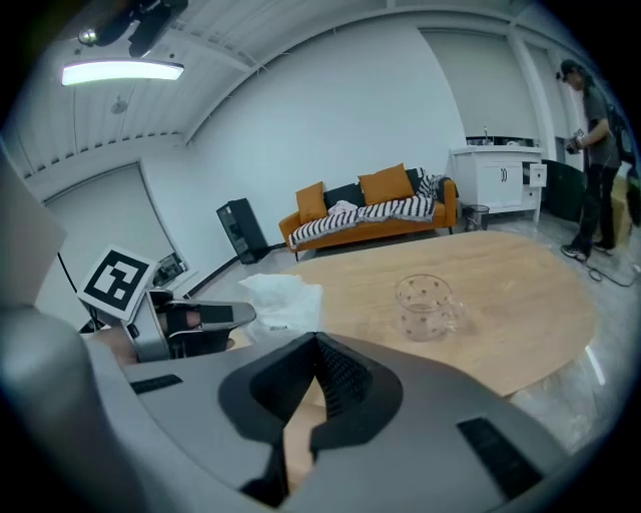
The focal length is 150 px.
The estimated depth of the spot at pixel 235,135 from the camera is 1.79m.
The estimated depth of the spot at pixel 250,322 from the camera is 0.18m.
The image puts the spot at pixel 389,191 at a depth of 1.41m.
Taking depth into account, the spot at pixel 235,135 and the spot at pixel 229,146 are 0.21m apart.
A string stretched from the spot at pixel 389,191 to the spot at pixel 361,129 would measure 0.81m.
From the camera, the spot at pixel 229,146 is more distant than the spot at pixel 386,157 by 0.45m.
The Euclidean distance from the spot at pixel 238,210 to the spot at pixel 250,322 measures 2.43m.
